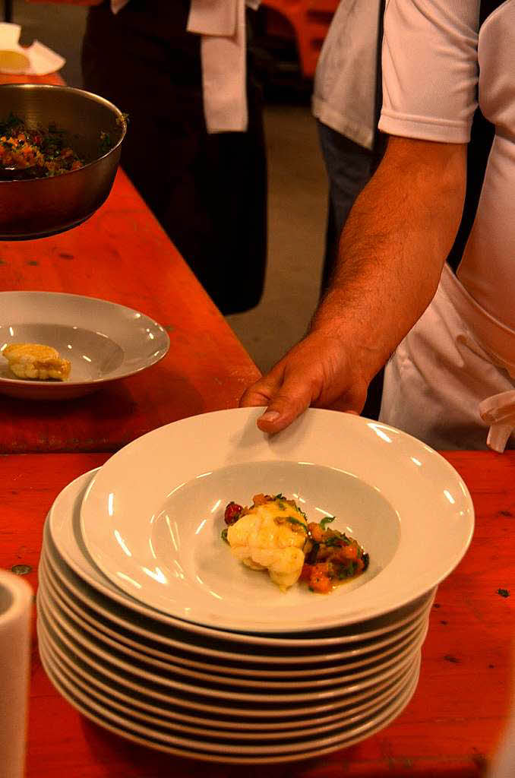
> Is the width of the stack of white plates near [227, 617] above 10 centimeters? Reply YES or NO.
YES
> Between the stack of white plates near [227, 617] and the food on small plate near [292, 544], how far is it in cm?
I'd say 14.1 centimeters.
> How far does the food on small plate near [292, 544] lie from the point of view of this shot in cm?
110.4 centimeters.
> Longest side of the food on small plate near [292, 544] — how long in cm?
Around 11.0 centimeters long.
